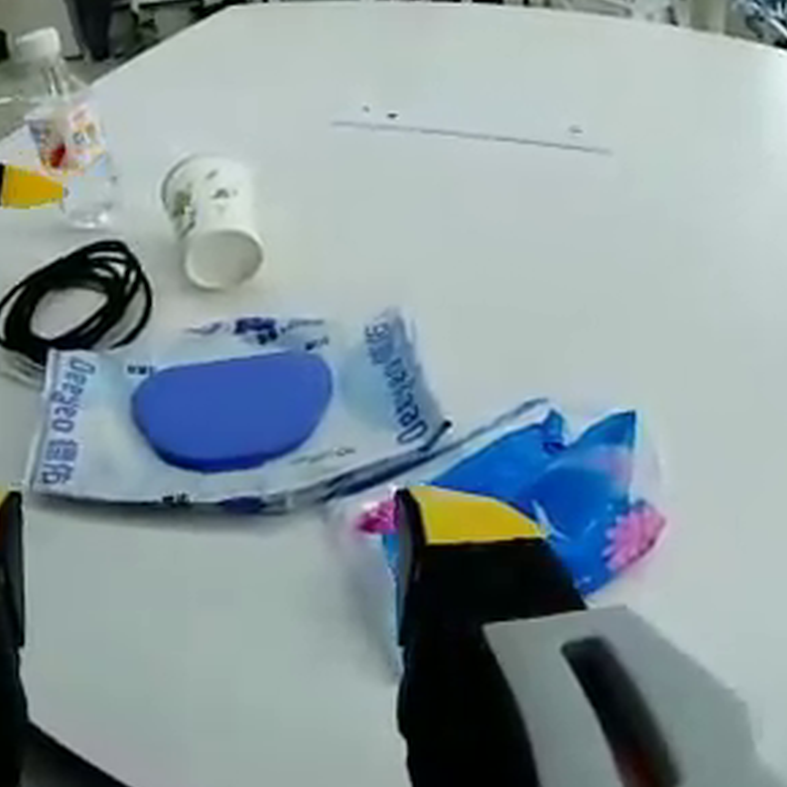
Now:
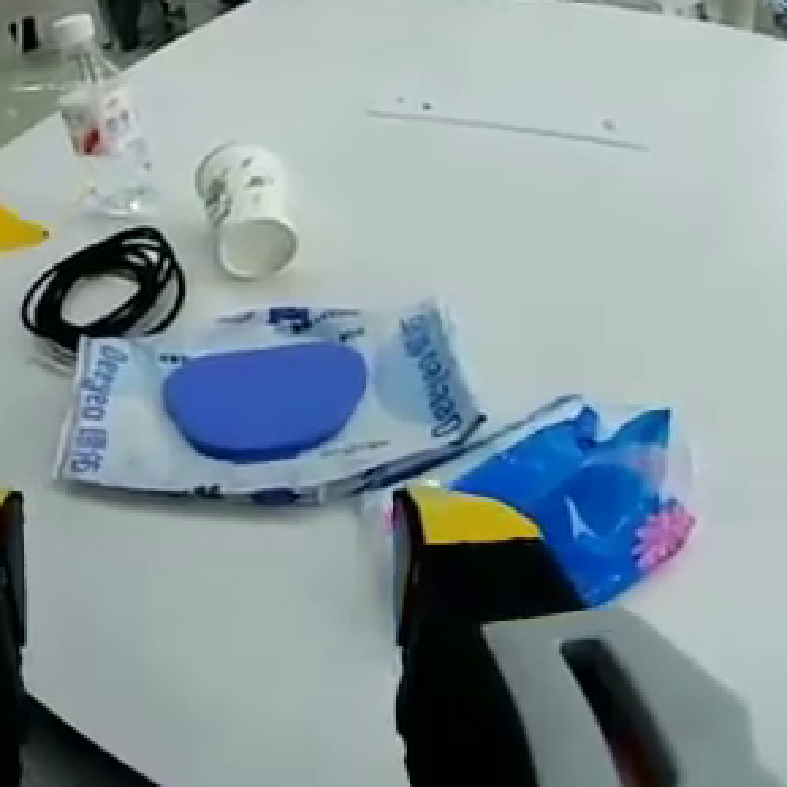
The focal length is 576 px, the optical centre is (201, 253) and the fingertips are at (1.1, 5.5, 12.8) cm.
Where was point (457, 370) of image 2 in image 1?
[421, 377]
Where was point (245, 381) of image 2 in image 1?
[212, 391]
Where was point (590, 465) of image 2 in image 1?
[557, 468]
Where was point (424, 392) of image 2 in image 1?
[390, 399]
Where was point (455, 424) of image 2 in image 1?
[420, 430]
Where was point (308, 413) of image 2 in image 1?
[274, 422]
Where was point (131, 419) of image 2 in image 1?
[100, 430]
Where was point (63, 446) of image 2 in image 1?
[33, 458]
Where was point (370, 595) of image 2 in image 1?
[343, 602]
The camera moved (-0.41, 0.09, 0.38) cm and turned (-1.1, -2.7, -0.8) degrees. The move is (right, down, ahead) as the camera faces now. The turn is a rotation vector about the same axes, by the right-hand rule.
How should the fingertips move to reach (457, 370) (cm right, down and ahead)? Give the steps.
Match in image 1: (421, 377)
Lens distortion: too large to triangulate
Depth by eye: about 25.6 cm
Right of the camera: about 12.4 cm
Down from the camera: about 5.7 cm
From the fingertips = (right, down, depth) - fingertips = (12.4, 5.7, 25.6) - (1.1, 5.5, 12.8) = (11.3, 0.2, 12.8) cm
Would closing now pinch that exact spot? no
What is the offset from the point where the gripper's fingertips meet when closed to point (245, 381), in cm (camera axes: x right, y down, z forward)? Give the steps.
Match in image 1: (212, 391)
Lens distortion: small
With the camera's turn undone = (212, 391) rotated by (1.1, 2.7, 0.8) degrees = (237, 380)
Shift in x = 237 - 245 = -8 px, too small to triangulate
Depth by eye: about 30.1 cm
Right of the camera = (x - centre x) * depth / focal length = (245 - 201) * 30.1 / 576 = 2.3 cm
Down from the camera = (y - centre y) * depth / focal length = (381 - 253) * 30.1 / 576 = 6.7 cm
From the fingertips = (right, down, depth) - fingertips = (2.3, 6.7, 30.1) - (1.1, 5.5, 12.8) = (1.2, 1.2, 17.3) cm
Would closing now pinch that exact spot? no
